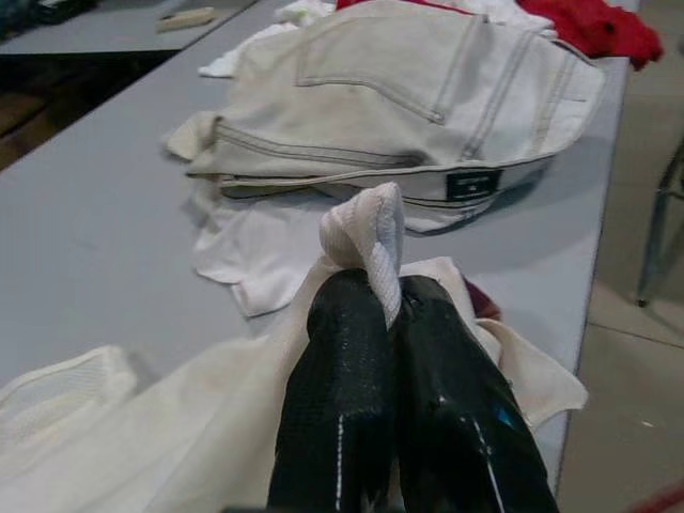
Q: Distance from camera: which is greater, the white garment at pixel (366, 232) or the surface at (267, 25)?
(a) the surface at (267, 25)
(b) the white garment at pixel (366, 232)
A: (a) the surface at (267, 25)
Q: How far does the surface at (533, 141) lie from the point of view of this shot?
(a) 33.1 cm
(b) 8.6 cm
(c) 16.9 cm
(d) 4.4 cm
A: (a) 33.1 cm
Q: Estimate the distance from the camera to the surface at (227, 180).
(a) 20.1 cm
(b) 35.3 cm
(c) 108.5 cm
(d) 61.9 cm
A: (b) 35.3 cm
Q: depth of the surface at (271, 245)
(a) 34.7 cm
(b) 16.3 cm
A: (a) 34.7 cm
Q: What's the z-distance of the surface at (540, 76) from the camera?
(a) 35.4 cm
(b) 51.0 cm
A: (a) 35.4 cm
